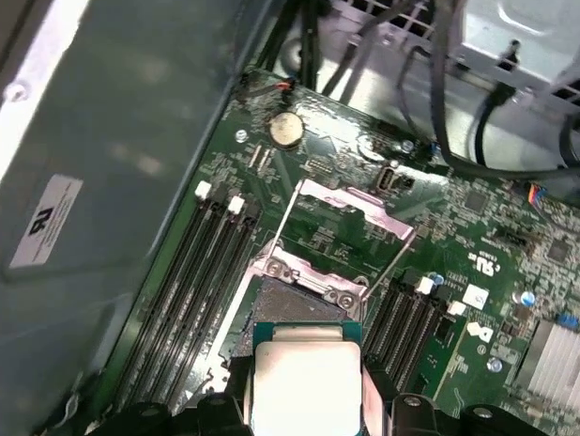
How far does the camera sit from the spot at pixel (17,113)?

Somewhere near 7.5cm.

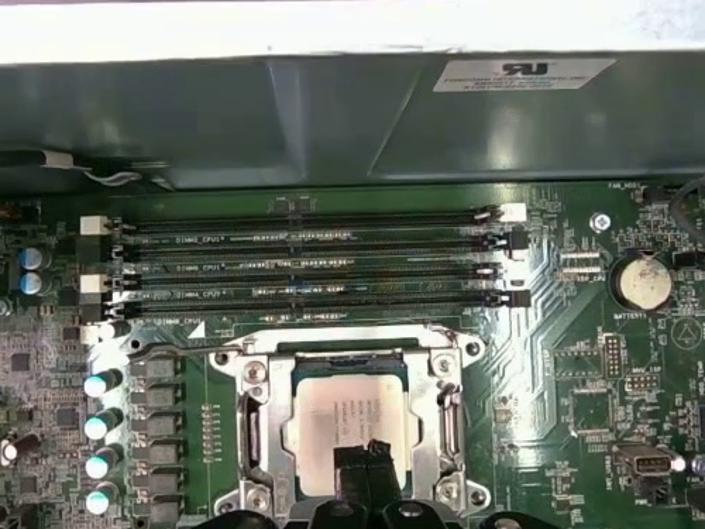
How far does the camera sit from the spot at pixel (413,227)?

Somewhere near 21.2cm.

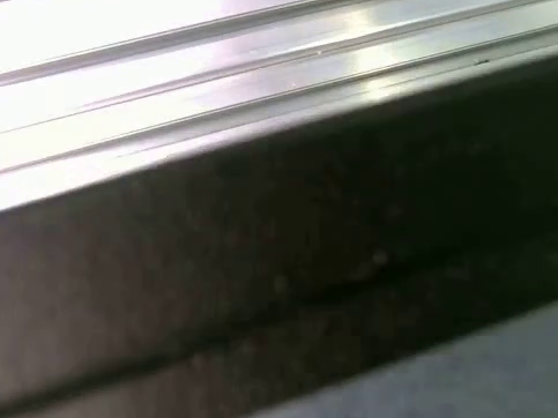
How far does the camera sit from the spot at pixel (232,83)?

Somewhere near 19.9cm.

